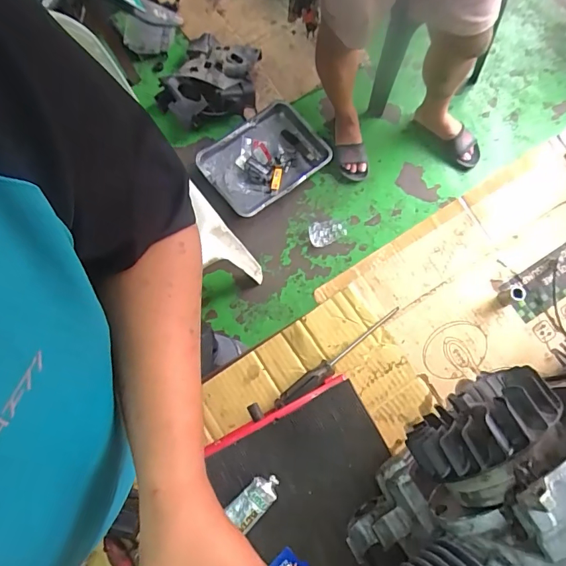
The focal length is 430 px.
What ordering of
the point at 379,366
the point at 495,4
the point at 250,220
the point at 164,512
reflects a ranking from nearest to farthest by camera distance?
the point at 164,512
the point at 379,366
the point at 495,4
the point at 250,220

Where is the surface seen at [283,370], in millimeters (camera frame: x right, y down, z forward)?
(2, 135, 668)

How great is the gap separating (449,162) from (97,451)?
59.76 inches

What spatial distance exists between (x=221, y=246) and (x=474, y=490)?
34.10 inches

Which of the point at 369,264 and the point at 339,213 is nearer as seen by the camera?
the point at 369,264

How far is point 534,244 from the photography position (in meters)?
0.71

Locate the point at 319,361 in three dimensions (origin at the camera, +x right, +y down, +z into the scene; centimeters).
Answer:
(5.5, 12.0, 65.7)

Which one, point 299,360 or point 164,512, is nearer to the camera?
point 164,512

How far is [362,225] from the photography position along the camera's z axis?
4.801 ft

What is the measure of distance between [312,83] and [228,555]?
1.73 m

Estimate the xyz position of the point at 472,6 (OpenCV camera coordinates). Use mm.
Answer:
(404, -589, 917)

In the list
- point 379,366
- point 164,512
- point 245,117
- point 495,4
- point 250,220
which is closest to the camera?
point 164,512

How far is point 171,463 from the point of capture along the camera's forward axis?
0.29 metres

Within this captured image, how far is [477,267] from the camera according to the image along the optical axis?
699 millimetres

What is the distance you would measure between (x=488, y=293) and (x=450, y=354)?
0.396 ft

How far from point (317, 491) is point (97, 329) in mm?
342

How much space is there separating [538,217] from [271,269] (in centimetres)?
86.4

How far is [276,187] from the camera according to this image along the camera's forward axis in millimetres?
1497

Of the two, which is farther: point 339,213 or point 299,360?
point 339,213

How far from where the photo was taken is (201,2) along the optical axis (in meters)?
1.77

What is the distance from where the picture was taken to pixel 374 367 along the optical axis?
66.0 centimetres

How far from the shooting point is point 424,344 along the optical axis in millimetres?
671

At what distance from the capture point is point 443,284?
0.69m
